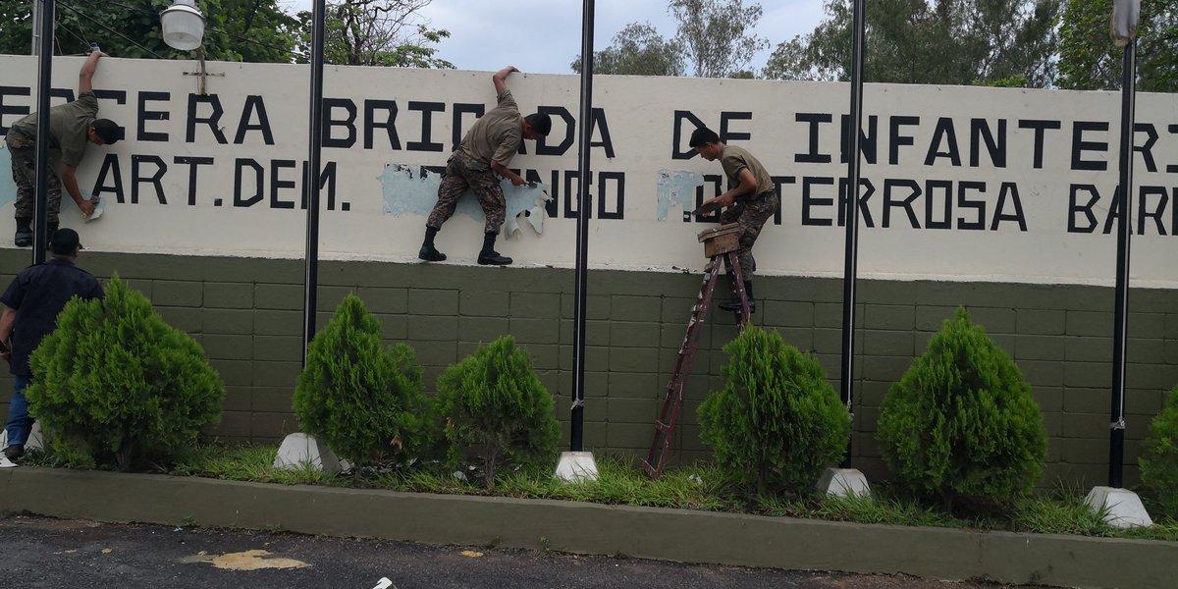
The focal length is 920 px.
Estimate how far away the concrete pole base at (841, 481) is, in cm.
577.3
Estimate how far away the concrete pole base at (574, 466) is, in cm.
585.5
